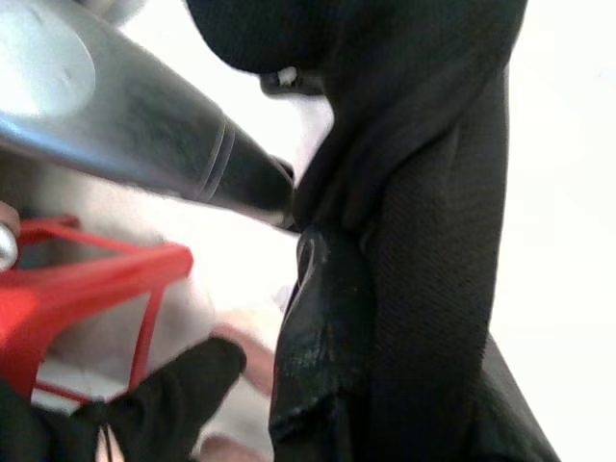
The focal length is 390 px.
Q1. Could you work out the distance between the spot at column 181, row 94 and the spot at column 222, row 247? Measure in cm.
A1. The distance is about 64.5 centimeters.

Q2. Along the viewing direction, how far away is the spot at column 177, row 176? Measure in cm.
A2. It's roughly 24.7 centimeters from the lens.

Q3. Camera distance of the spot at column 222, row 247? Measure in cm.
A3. Roughly 85.2 centimeters from the viewpoint.

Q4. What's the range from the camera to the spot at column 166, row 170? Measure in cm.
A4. Roughly 23.8 centimeters.

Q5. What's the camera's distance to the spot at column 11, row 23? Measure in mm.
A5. 167 millimeters.

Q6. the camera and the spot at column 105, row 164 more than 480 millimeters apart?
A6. No.

